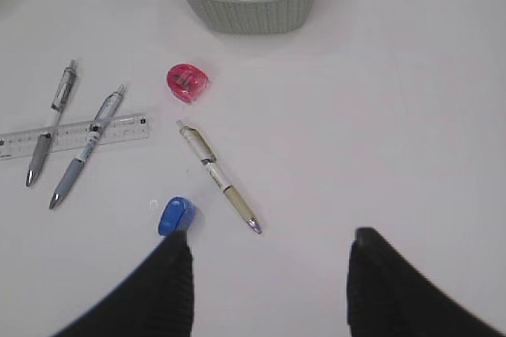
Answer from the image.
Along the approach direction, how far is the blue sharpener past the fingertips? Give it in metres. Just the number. 0.271
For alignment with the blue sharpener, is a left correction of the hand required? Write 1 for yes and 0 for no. 1
